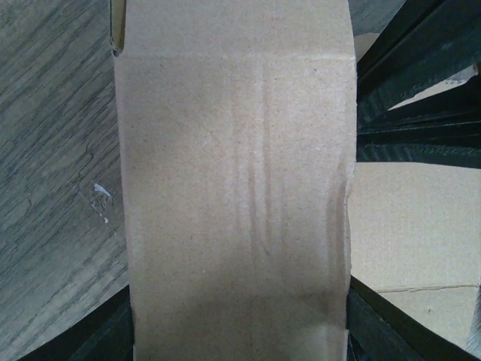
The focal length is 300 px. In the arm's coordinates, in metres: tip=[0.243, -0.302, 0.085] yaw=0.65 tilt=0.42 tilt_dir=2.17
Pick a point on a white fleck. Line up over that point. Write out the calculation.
White fleck: pixel (98, 187)
Going straight down, the gripper lands at: (245, 290)
Gap right in the picture ≈ -0.082 m
Gap up in the picture ≈ 0.032 m
Picture right, in the arm's axes = (cos(yaw), sin(yaw)) = (cos(0.65), sin(0.65)) = (0.796, 0.605)
Picture up, in the arm's axes = (-sin(yaw), cos(yaw)) = (-0.605, 0.796)
Move = gap right × picture right + gap up × picture up = -0.082 × (0.796, 0.605) + 0.032 × (-0.605, 0.796) = (-0.085, -0.024) m
Target = tip + move = (0.243, -0.302) + (-0.085, -0.024) = (0.158, -0.326) m
Length of the move = √((-0.085)² + (-0.024)²) = 0.088 m
Lined up before moving (within 0.02 m)? 0.088 ≥ 0.02, so no
